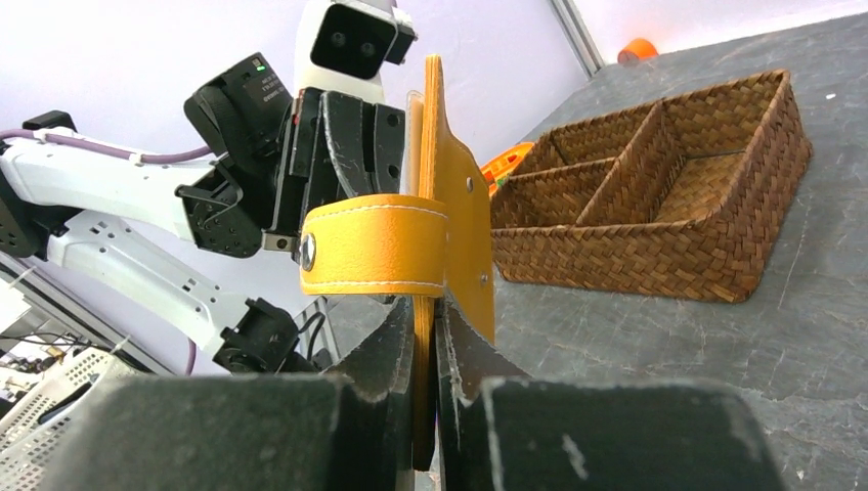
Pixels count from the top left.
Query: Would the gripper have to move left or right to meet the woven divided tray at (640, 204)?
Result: right
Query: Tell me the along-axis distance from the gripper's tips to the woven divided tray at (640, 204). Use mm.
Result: 212
